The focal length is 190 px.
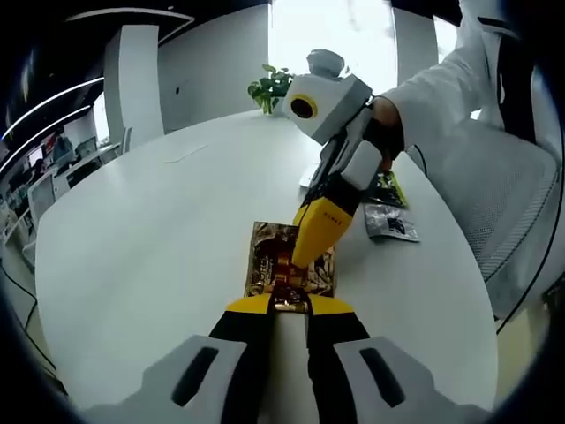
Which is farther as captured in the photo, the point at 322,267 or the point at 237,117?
the point at 237,117

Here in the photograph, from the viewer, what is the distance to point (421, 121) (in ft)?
0.47

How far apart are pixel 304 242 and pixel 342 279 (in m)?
0.05

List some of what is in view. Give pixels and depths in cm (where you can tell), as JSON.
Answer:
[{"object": "white table", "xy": [150, 230], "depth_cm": 18.6}, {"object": "gold foil sachet", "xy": [269, 261], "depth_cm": 12.8}, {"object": "white sleeve", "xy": [459, 79]}]

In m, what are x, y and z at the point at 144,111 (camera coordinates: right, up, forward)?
(-2.127, 1.499, 1.893)

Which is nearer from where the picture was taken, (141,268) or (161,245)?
(141,268)

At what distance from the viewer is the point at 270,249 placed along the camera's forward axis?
13.1cm

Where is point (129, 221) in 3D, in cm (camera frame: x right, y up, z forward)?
(-22.6, -1.4, 19.9)

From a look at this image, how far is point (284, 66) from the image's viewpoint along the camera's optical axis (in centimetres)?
206.6

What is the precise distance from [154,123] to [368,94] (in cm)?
320.8

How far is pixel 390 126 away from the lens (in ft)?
0.48

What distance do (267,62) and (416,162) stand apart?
2.68m

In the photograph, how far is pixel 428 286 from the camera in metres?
0.12

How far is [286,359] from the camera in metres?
0.09

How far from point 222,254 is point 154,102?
3.23 metres

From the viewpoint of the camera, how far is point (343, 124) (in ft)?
0.52

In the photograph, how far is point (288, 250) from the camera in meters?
0.13

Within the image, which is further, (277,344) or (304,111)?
(304,111)
